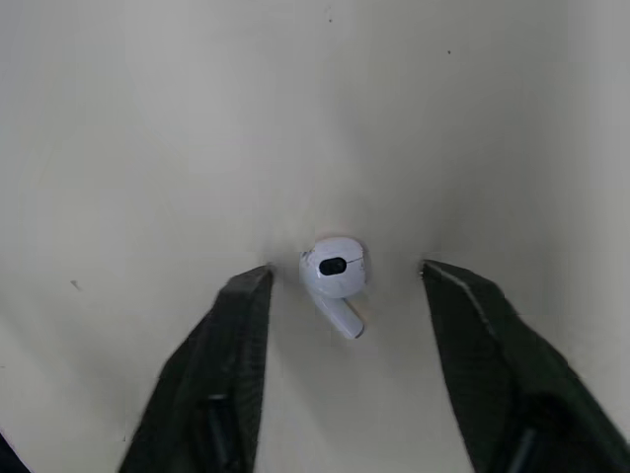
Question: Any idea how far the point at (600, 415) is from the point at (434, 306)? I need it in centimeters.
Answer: Roughly 3.7 cm.

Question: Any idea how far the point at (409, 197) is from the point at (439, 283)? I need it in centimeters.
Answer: Roughly 2.2 cm.

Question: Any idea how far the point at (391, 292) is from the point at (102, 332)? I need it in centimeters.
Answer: Roughly 8.5 cm.

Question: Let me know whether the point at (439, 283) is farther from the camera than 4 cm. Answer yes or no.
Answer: Yes.

